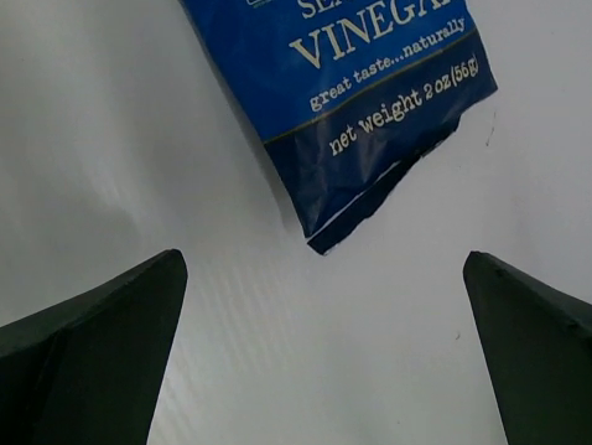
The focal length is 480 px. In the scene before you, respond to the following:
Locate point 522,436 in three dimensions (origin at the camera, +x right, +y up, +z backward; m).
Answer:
(0.051, -0.048, -0.106)

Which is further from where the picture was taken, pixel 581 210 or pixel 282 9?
pixel 581 210

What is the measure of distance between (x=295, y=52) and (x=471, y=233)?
167 mm

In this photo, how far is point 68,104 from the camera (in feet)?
0.575

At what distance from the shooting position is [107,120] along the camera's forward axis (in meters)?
0.182

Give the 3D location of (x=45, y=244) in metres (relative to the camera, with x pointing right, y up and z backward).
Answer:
(-0.088, -0.008, -0.177)

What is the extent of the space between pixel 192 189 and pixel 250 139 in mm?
33

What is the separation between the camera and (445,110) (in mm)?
226

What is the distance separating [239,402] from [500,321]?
0.142m

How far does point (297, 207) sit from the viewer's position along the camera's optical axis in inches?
8.15

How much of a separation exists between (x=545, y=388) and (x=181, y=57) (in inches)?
6.66

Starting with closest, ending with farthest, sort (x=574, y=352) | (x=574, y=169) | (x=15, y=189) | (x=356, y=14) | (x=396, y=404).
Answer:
(x=574, y=352), (x=15, y=189), (x=356, y=14), (x=396, y=404), (x=574, y=169)

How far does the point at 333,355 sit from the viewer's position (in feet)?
0.810

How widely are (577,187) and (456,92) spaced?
0.186m

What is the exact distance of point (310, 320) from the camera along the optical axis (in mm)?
238

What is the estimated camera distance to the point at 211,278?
0.210 metres

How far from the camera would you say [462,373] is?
300mm

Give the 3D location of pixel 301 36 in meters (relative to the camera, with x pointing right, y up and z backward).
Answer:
(0.002, 0.073, -0.187)

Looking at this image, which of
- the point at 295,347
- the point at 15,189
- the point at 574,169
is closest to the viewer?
the point at 15,189

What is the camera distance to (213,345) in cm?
21.3

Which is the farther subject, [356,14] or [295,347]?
[295,347]

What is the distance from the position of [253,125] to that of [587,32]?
285 mm

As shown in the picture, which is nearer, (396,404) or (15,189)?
(15,189)
